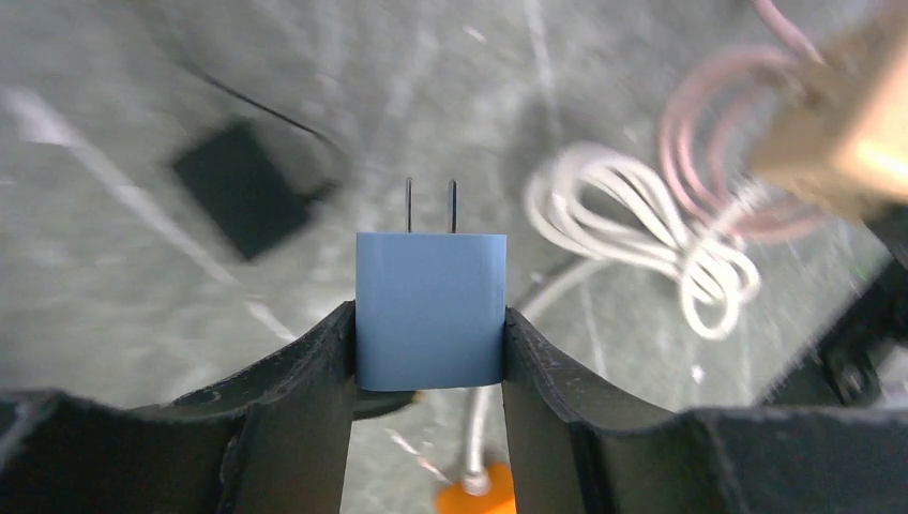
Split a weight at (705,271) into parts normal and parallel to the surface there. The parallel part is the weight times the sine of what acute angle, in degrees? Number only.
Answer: 30
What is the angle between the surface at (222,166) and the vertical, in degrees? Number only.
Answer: 90
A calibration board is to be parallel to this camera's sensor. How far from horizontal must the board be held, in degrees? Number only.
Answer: 25
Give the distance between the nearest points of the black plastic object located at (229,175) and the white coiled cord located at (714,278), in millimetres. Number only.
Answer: 114
